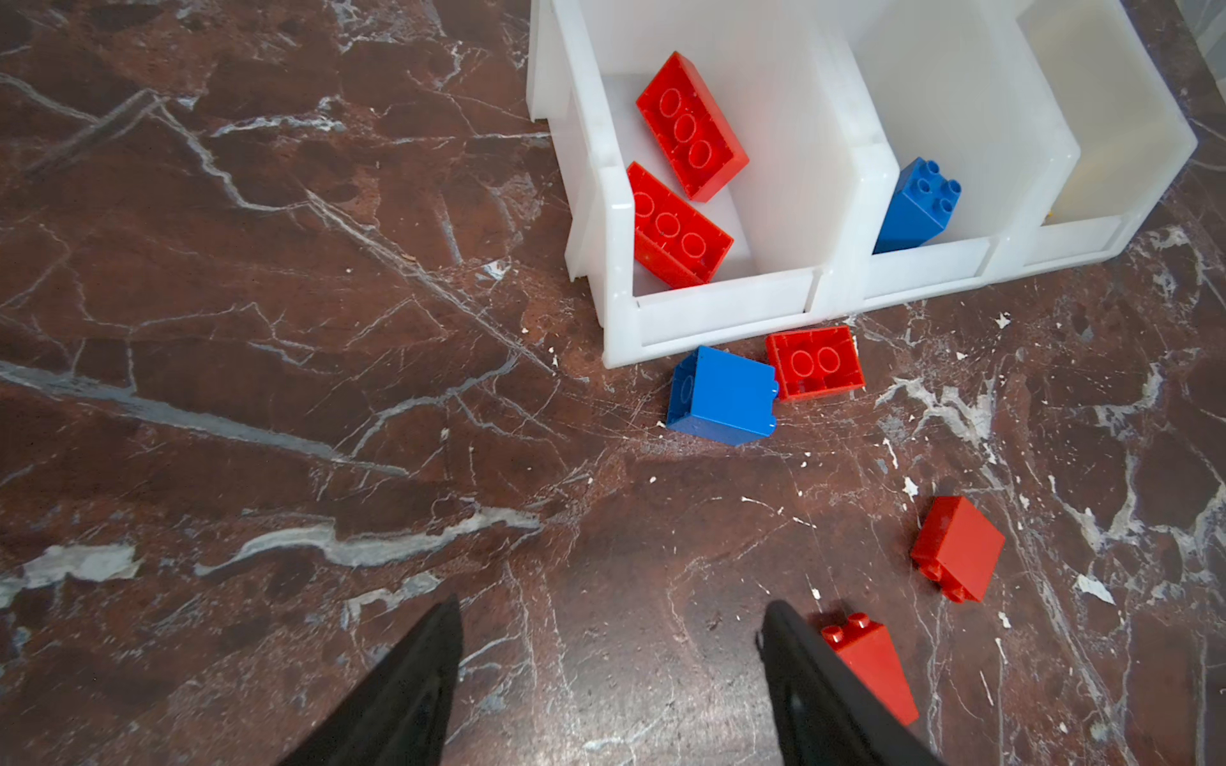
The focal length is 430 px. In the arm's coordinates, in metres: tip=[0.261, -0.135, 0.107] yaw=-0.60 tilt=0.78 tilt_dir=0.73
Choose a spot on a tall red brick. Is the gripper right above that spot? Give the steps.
Tall red brick: pixel (869, 662)
Going straight down, the gripper lands at: (552, 574)
Gap right in the picture ≈ 0.142 m
Gap up in the picture ≈ -0.038 m
Picture right, in the arm's axes = (cos(yaw), sin(yaw)) = (cos(-0.60), sin(-0.60)) = (0.825, -0.565)
Picture up, in the arm's axes = (-sin(yaw), cos(yaw)) = (0.565, 0.825)
Move = gap right × picture right + gap up × picture up = 0.142 × (0.825, -0.565) + (-0.038) × (0.565, 0.825) = (0.096, -0.112) m
Target = tip + move = (0.261, -0.135) + (0.096, -0.112) = (0.357, -0.247) m
Distance to move = √(0.096² + (-0.112)²) = 0.148 m
Lined up (within 0.02 m)? 0.148 ≥ 0.02, so no
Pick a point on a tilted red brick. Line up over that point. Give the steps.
Tilted red brick: pixel (958, 548)
Going straight down, the gripper lands at: (552, 574)
Gap right in the picture ≈ 0.205 m
Gap up in the picture ≈ 0.006 m
Picture right, in the arm's axes = (cos(yaw), sin(yaw)) = (cos(-0.60), sin(-0.60)) = (0.825, -0.565)
Picture up, in the arm's axes = (-sin(yaw), cos(yaw)) = (0.565, 0.825)
Move = gap right × picture right + gap up × picture up = 0.205 × (0.825, -0.565) + 0.006 × (0.565, 0.825) = (0.173, -0.111) m
Target = tip + move = (0.261, -0.135) + (0.173, -0.111) = (0.434, -0.246) m
Distance to move = √(0.173² + (-0.111)²) = 0.206 m
Lined up to begin with (within 0.02 m)? 0.206 ≥ 0.02, so no
